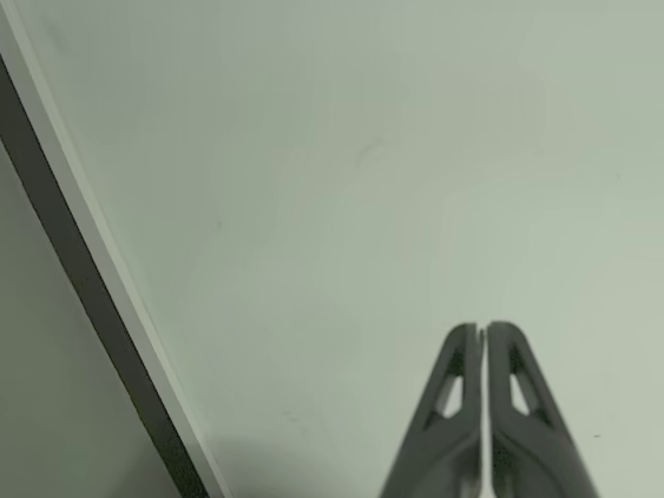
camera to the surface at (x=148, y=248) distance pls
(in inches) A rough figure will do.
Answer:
approximately 28 inches
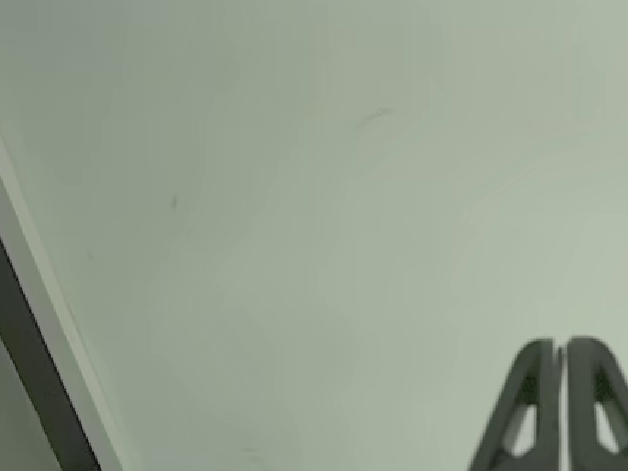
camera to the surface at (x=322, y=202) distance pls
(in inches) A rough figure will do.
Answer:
approximately 25 inches
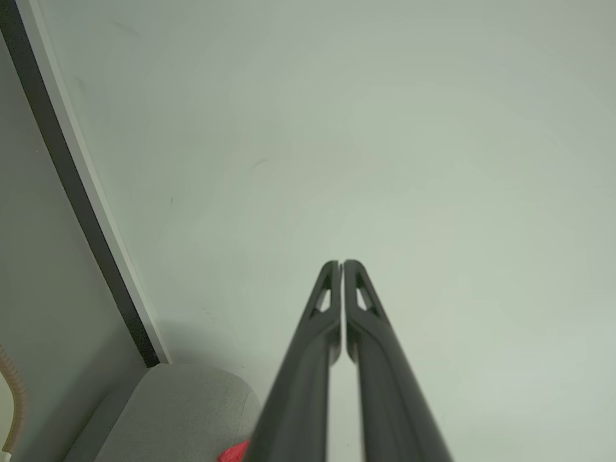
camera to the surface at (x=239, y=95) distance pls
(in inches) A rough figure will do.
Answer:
approximately 21 inches
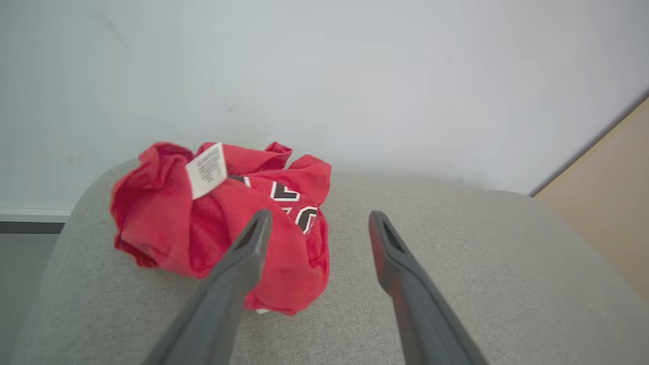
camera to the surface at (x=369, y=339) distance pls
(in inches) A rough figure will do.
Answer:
approximately 8 inches
